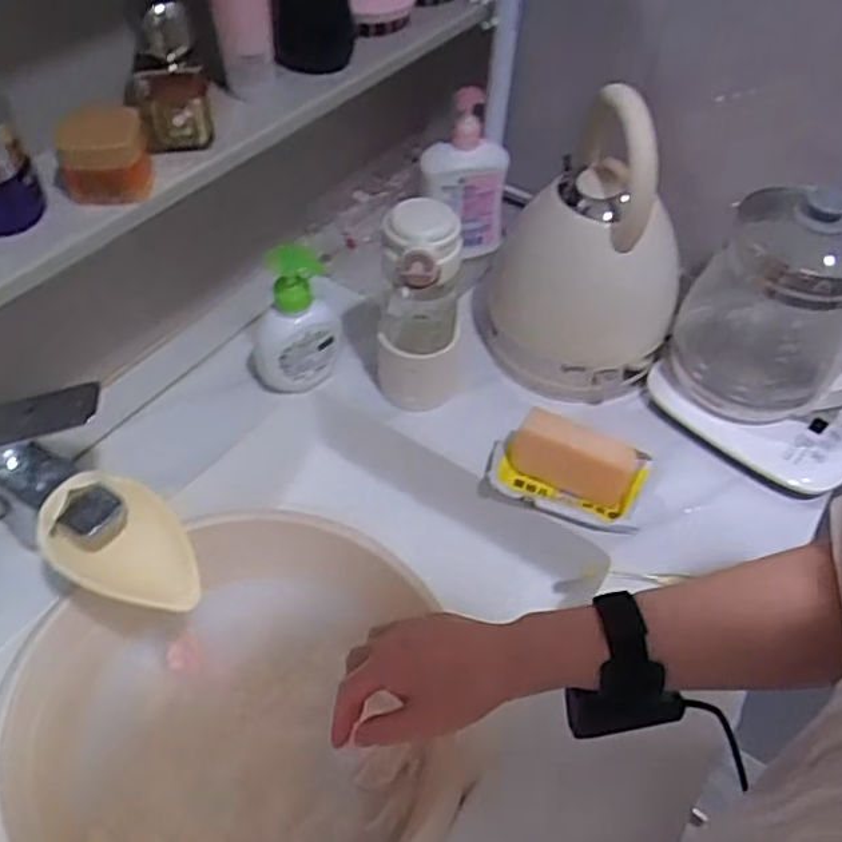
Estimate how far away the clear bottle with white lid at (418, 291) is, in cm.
69.9
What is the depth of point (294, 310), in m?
0.697
